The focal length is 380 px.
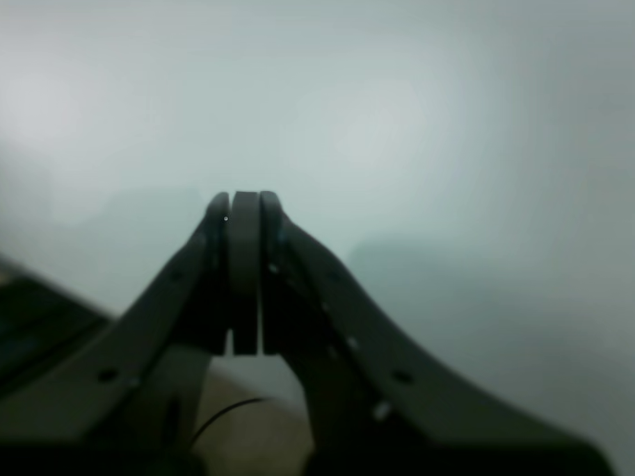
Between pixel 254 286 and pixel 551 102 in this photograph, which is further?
pixel 551 102

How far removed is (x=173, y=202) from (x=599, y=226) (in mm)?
160

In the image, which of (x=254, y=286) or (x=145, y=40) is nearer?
(x=254, y=286)

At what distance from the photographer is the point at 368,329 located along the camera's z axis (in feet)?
0.218

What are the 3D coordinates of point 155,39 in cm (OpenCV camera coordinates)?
(-6.3, -7.7, 14.2)

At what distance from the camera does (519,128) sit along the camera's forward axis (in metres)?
0.144

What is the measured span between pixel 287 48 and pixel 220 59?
2.6 cm

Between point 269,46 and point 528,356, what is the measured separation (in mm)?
152

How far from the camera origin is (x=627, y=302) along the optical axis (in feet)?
0.494

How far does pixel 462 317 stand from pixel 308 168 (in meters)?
0.081

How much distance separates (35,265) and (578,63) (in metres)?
0.226

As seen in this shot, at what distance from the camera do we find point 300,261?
83 millimetres

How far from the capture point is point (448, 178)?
146 mm

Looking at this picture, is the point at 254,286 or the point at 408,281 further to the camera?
the point at 408,281

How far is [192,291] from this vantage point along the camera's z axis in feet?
0.241

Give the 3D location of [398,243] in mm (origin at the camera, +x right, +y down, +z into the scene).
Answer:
(30, 2, 149)

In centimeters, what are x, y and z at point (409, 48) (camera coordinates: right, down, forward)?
(3.2, -6.8, 14.1)

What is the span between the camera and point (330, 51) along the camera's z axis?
141 mm

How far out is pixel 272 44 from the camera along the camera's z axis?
0.141 m

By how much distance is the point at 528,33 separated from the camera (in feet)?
0.461

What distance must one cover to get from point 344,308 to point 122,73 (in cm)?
13.5
